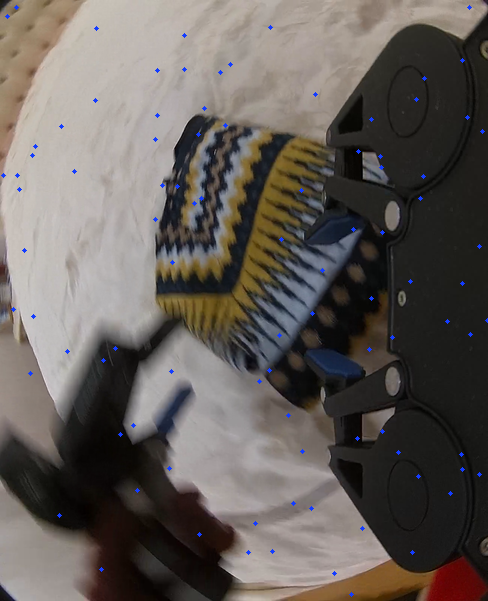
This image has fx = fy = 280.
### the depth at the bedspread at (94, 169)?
roughly 425 millimetres

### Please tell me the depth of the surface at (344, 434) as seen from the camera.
roughly 82 millimetres

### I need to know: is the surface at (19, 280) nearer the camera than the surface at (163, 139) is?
no

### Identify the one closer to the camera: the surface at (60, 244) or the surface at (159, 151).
the surface at (159, 151)

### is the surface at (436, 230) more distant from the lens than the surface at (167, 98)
no

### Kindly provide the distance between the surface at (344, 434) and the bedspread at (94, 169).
roughly 544 millimetres

